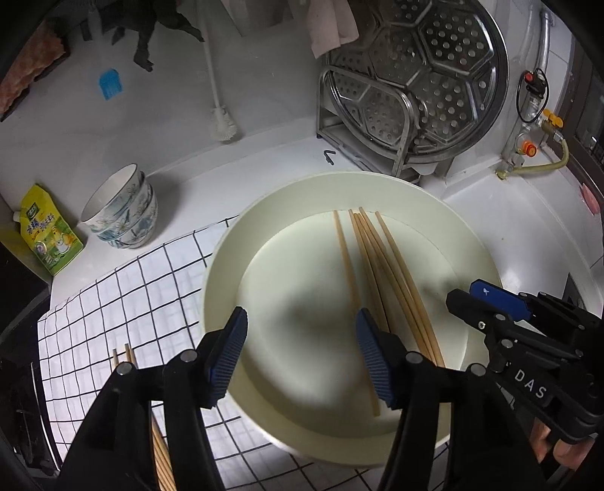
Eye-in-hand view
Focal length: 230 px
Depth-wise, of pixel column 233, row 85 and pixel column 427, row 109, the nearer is pixel column 427, row 109.
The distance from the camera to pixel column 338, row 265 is 255 mm.
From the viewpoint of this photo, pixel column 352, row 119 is 339 mm away.
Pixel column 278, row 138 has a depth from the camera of 417 mm.
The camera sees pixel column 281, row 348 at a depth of 208 mm.
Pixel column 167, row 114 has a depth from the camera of 279 mm.
